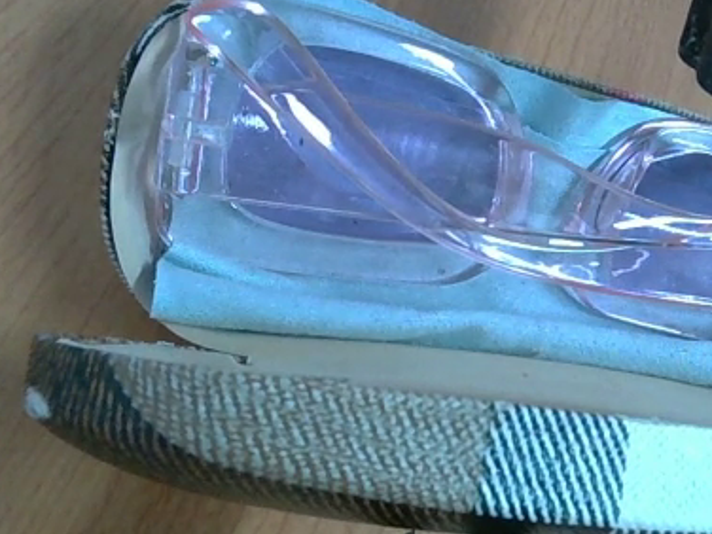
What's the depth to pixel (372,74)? 5.2 inches
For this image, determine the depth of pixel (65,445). 4.8 inches
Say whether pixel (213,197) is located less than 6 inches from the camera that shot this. Yes
